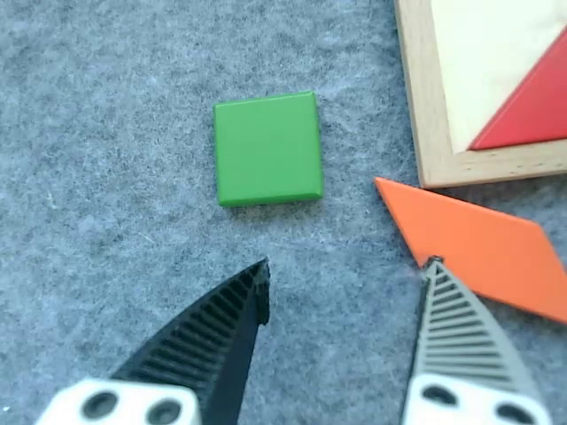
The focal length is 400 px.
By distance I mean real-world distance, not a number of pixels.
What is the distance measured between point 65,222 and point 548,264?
0.521 ft

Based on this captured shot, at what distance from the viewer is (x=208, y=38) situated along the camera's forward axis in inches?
5.71

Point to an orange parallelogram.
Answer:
(483, 252)

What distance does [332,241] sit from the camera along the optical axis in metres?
0.132

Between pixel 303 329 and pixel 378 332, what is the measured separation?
2.4 centimetres

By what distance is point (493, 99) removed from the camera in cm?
12.5

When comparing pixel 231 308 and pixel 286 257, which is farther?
pixel 286 257

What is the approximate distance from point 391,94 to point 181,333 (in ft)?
0.325

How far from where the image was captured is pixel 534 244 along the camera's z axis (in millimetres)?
115

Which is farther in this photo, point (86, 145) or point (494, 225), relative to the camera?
point (86, 145)

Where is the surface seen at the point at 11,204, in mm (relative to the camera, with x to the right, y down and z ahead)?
(-102, -3, 150)

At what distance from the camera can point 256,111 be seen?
13.1 centimetres

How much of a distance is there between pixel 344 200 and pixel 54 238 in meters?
0.105

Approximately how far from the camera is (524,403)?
74 millimetres

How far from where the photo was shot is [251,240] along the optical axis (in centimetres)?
13.6

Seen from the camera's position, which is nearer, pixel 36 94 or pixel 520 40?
pixel 520 40

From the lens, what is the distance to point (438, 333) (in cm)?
9.7

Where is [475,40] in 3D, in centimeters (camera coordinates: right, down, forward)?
(6.1, -5.5, 12.8)

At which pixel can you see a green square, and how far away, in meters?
[267,147], 0.129 meters
